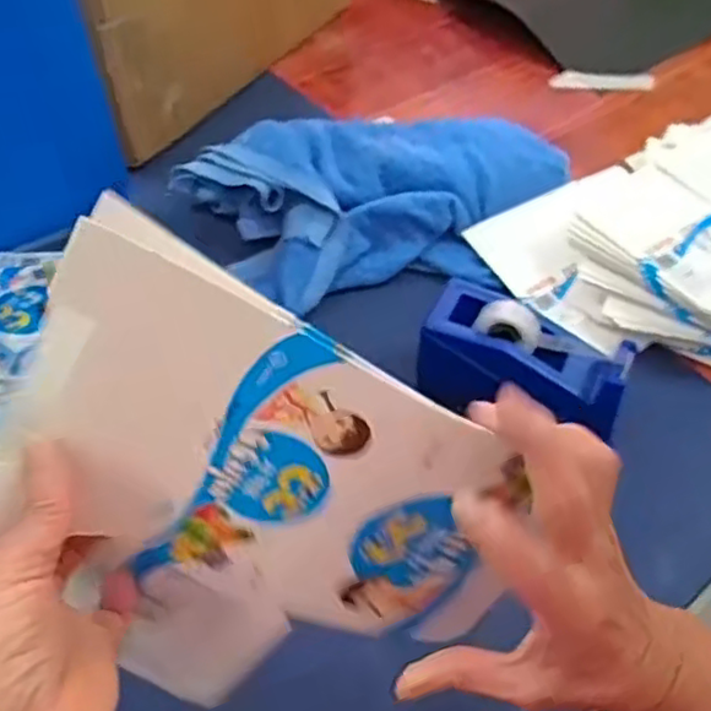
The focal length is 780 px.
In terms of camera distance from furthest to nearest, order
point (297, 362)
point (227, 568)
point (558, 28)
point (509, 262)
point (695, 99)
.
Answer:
1. point (558, 28)
2. point (695, 99)
3. point (509, 262)
4. point (227, 568)
5. point (297, 362)

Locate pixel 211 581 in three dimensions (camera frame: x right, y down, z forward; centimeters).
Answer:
(-6.8, 10.8, 36.2)

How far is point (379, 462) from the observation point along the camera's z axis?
32.1 centimetres

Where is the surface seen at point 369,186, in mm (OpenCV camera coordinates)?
(14, -142, 704)

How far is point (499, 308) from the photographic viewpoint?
0.539 m

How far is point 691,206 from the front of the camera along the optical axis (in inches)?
26.76

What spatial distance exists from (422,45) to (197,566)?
0.726 meters

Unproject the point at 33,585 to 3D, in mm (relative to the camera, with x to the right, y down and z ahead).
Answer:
(-111, 80, 268)

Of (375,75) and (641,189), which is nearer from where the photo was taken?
(641,189)

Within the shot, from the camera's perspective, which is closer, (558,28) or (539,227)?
(539,227)

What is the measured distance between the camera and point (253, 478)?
0.329 metres

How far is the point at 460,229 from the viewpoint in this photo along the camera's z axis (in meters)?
0.681

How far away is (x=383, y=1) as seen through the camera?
977 mm

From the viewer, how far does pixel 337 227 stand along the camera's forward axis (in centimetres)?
65.1

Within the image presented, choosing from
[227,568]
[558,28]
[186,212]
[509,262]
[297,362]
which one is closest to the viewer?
[297,362]

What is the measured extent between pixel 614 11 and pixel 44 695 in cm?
111.5

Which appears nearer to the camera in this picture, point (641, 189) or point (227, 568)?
point (227, 568)

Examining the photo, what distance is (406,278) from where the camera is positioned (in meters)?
0.695

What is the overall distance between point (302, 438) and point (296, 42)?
0.703 metres

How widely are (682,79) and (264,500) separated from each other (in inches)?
30.39

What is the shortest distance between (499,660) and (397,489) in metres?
0.087

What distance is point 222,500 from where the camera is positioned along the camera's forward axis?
33.7 centimetres

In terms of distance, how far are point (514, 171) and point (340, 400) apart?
1.492 feet
